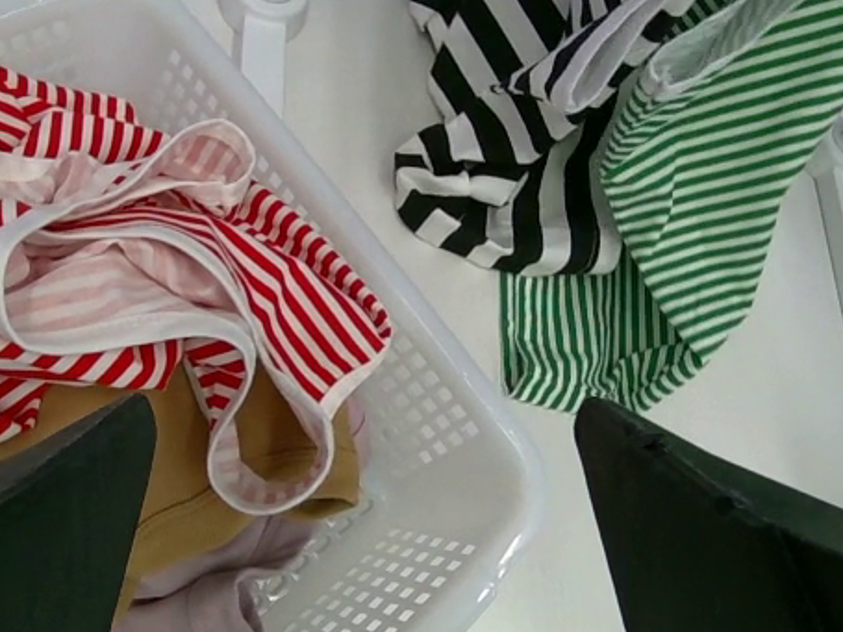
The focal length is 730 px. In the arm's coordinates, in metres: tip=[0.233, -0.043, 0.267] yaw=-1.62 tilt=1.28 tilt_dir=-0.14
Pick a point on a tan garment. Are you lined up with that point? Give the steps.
Tan garment: at (184, 501)
Where the gripper would land if it went straight down: (254, 509)
Gap right in the picture ≈ -0.026 m
Gap up in the picture ≈ 0.004 m
Picture right, in the arm's axes = (cos(yaw), sin(yaw)) = (cos(-1.62), sin(-1.62)) = (-0.049, -0.999)
Picture up, in the arm's axes = (-sin(yaw), cos(yaw)) = (0.999, -0.049)
Move = gap right × picture right + gap up × picture up = -0.026 × (-0.049, -0.999) + 0.004 × (0.999, -0.049) = (0.005, 0.026) m
Target = tip + move = (0.233, -0.043) + (0.005, 0.026) = (0.238, -0.017) m
Length of the move = √(0.005² + 0.026²) = 0.026 m
Lined up (within 0.02 m)? 0.026 ≥ 0.02, so no
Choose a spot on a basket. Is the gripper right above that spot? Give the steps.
Basket: at (508, 464)
Where the gripper would land if it went straight down: (254, 509)
Gap right in the picture ≈ 0.120 m
Gap up in the picture ≈ 0.030 m
Picture right, in the arm's axes = (cos(yaw), sin(yaw)) = (cos(-1.62), sin(-1.62)) = (-0.049, -0.999)
Picture up, in the arm's axes = (-sin(yaw), cos(yaw)) = (0.999, -0.049)
Move = gap right × picture right + gap up × picture up = 0.120 × (-0.049, -0.999) + 0.030 × (0.999, -0.049) = (0.024, -0.121) m
Target = tip + move = (0.233, -0.043) + (0.024, -0.121) = (0.257, -0.164) m
Length of the move = √(0.024² + (-0.121)²) = 0.123 m
Lined up (within 0.02 m)? 0.123 ≥ 0.02, so no
